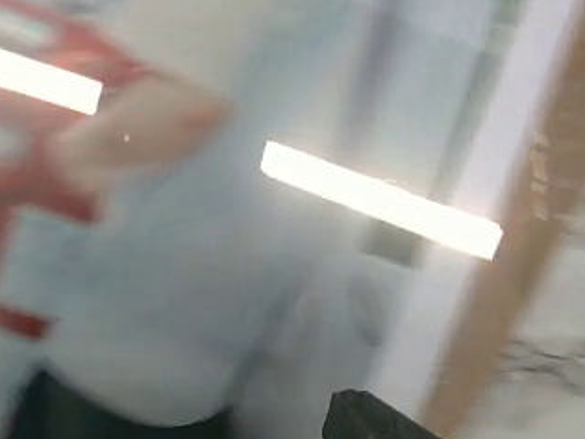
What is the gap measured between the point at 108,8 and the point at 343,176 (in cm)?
6.5

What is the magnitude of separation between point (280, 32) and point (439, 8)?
37 mm

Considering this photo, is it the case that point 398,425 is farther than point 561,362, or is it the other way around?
point 561,362

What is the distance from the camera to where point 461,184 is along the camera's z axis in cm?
18.0

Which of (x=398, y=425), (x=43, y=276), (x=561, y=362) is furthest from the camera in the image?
(x=561, y=362)

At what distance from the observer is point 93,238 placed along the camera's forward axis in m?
0.17

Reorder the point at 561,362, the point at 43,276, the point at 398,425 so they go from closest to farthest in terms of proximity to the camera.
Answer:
the point at 398,425
the point at 43,276
the point at 561,362

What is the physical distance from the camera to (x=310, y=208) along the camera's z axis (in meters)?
0.17

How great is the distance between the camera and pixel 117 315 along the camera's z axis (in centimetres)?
16.7

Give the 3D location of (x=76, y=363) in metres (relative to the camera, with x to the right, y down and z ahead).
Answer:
(-0.051, 0.034, 0.166)

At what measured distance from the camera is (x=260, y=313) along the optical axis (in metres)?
0.17

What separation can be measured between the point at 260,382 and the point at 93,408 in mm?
41

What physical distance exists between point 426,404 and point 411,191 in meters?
0.05

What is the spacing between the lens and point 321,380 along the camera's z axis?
17.7 cm

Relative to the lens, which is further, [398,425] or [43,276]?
[43,276]

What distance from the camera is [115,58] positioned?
163 millimetres

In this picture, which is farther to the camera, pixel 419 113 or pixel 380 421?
pixel 419 113

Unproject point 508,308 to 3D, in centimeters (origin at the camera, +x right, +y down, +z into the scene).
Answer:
(5.2, 2.2, 18.7)

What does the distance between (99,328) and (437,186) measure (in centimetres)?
8.6

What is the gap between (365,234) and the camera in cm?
17.7

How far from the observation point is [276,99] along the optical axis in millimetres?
171

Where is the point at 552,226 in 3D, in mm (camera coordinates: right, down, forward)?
(62, 2, 187)

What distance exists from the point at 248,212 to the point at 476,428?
81 millimetres
